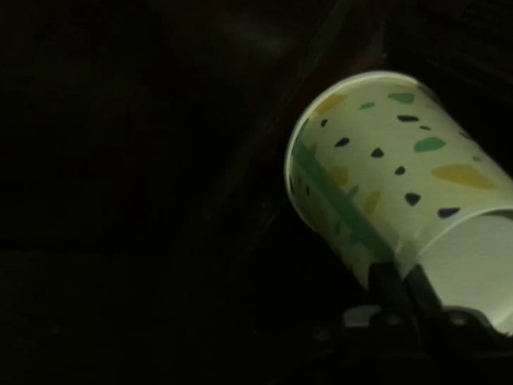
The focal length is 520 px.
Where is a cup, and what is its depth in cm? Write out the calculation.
Pixel: (396, 201)
Opposite edges: (354, 274), (484, 151)
Span in the image = sqrt((484 - 354)**2 + (274 - 151)**2) = 179 px
Physical span ~ 6.4 cm
Distance = focal length * physical span / span in the image = 520 * 6.4 / 179 = 18.6 cm
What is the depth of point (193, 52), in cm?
22.5
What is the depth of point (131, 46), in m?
0.214
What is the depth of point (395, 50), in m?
0.249
